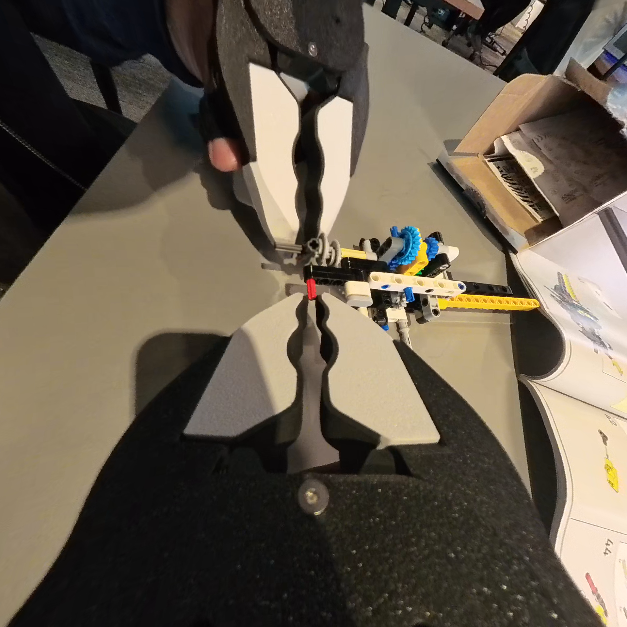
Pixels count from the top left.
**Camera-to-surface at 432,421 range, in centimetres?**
It's about 6.8cm away.

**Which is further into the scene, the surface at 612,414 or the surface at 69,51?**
Farther: the surface at 69,51

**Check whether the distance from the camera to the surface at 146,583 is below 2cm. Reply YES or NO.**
NO

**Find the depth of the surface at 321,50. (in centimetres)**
About 13.5cm from the camera.

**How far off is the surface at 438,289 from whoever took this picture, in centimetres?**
I'd estimate 16.6cm.

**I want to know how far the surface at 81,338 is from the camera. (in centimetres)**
Roughly 13.2cm.

